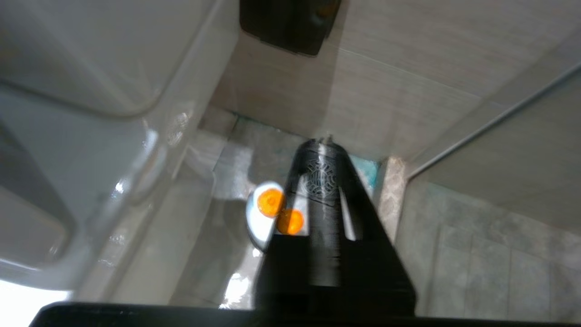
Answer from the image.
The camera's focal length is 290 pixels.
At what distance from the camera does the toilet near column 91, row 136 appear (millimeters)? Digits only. 170
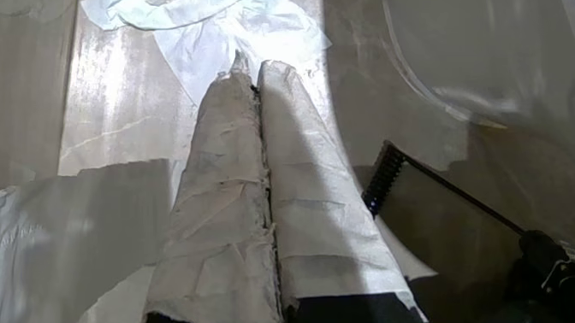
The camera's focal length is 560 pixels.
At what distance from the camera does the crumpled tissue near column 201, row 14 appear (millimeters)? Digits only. 590
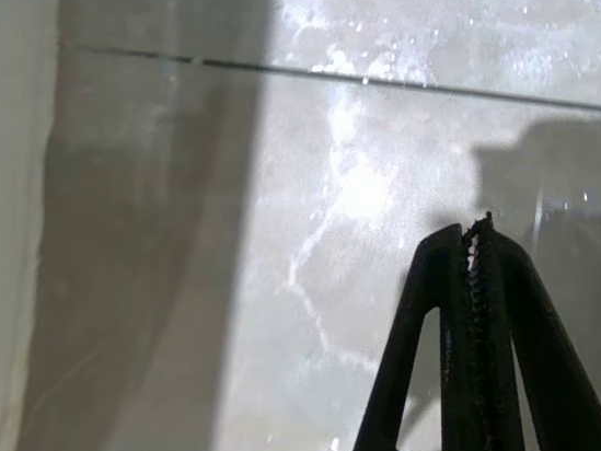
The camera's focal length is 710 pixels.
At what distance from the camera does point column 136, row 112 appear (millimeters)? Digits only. 303
